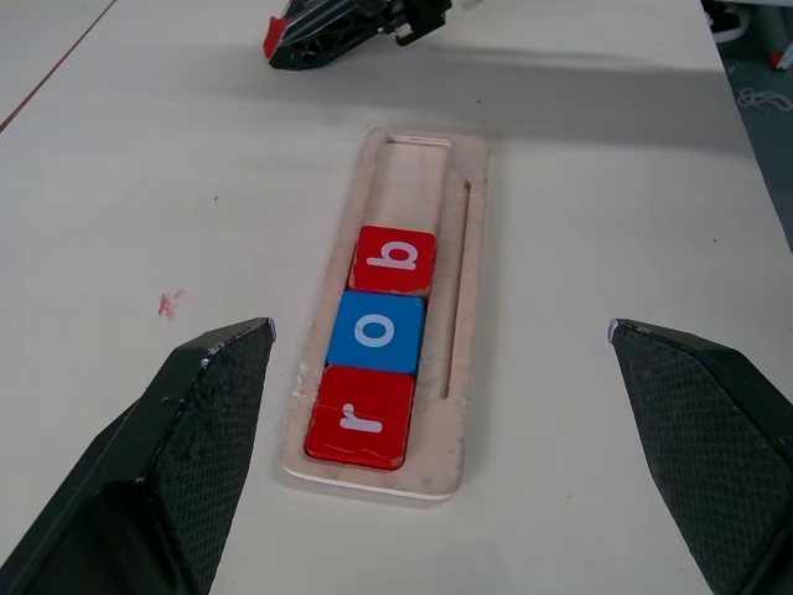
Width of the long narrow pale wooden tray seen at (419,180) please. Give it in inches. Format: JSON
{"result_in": 2.4}
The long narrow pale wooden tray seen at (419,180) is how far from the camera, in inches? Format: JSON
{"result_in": 9.0}
